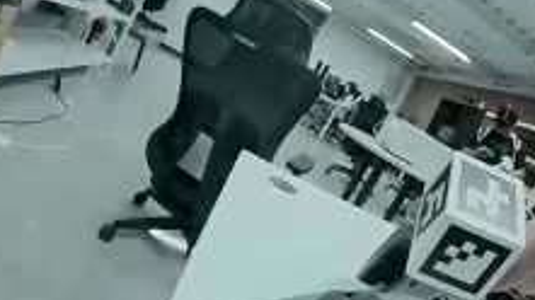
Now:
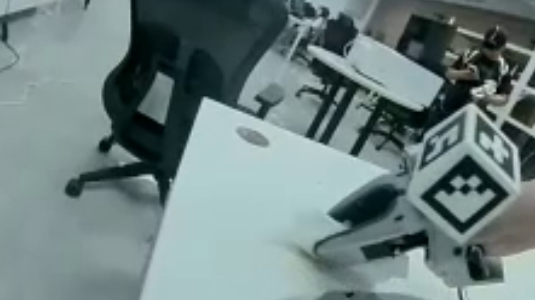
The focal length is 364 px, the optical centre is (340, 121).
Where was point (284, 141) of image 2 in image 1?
[312, 193]
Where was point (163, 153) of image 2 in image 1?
[195, 207]
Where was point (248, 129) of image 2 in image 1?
[279, 178]
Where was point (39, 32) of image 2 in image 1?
[89, 90]
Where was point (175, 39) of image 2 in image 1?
[217, 105]
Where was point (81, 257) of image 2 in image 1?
[104, 297]
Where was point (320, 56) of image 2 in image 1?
[351, 134]
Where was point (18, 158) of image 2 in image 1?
[57, 198]
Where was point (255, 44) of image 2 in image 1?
[290, 113]
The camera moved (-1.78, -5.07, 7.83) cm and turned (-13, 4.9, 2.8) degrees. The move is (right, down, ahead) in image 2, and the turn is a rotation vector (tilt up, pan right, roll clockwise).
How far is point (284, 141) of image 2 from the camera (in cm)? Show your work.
Match in image 1: (312, 193)
Lens distortion: small
With the camera's turn undone = (312, 193) rotated by (13, -4.9, -2.8) degrees = (283, 112)
Disparity in y = 112 - 141 = -29 px
Pixels from centre = 112 - 121 = -9 px
Depth = (focal length * move down - pixels from centre * move ahead) / disparity = (364 * (-5.07) - (-9) * 7.83) / (-29) = (-1845.48 - (-70.47)) / (-29) = -1775.01 / (-29) = 61.2 cm
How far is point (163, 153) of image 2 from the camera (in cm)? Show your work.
Match in image 1: (195, 207)
Lens distortion: too large to triangulate
Depth by eye ≈ 112.9 cm
